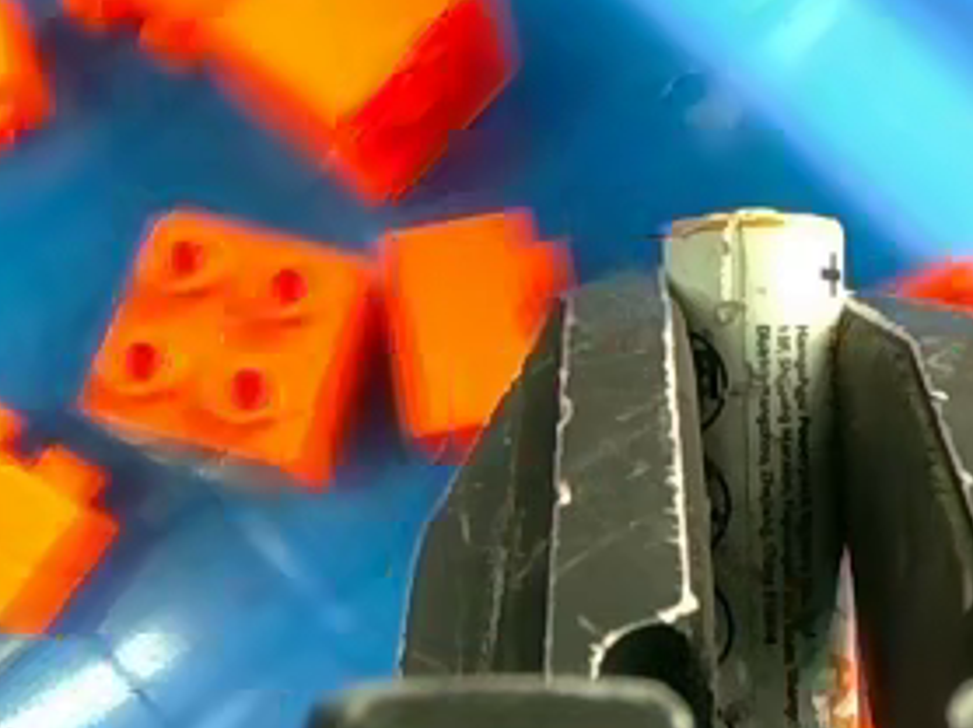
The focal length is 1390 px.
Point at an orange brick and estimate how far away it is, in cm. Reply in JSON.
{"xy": [232, 358], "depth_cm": 17.8}
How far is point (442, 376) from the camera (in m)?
0.178
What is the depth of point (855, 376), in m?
0.092
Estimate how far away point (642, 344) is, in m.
0.084
